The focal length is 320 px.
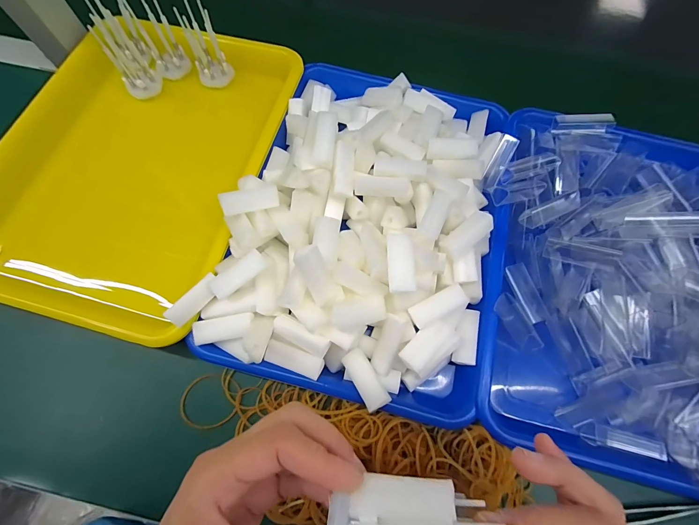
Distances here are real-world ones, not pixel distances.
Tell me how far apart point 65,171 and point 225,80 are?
197 mm

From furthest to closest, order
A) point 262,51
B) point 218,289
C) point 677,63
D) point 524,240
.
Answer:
point 677,63 → point 262,51 → point 524,240 → point 218,289

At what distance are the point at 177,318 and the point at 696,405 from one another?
1.335 ft

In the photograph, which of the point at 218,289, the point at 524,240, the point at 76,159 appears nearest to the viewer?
the point at 218,289

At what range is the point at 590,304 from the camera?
0.279 meters

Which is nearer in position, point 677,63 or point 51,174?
point 51,174

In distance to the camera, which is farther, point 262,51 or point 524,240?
point 262,51

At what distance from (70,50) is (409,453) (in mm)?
535

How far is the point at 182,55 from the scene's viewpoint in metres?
0.370

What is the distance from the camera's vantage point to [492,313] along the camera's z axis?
268 mm

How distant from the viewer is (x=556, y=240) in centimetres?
29.9

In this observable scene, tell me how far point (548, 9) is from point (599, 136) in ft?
1.292

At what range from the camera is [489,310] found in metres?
0.269

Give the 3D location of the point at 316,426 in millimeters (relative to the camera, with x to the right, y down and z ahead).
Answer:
(-17, 86, 168)

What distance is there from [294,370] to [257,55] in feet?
1.290

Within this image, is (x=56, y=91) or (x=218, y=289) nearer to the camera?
(x=218, y=289)

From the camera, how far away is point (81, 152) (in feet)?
1.141

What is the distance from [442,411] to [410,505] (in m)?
0.124

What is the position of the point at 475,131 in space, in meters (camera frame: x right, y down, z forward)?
(0.136, -0.141, 0.344)

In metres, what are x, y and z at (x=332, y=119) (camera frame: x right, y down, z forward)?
(-0.014, -0.121, 0.270)

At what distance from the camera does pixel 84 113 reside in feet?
1.140

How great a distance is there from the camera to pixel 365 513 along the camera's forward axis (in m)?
0.138

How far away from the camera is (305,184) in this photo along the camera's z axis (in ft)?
0.863
